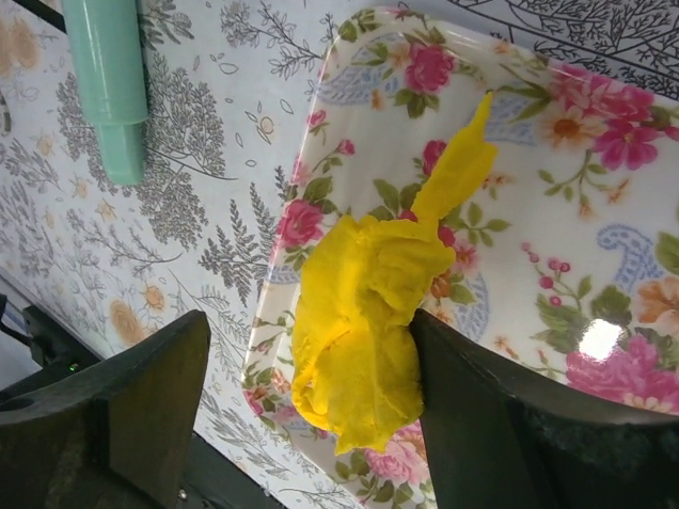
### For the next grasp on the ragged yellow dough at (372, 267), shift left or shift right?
right

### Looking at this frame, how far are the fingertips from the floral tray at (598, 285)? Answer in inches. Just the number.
3.7

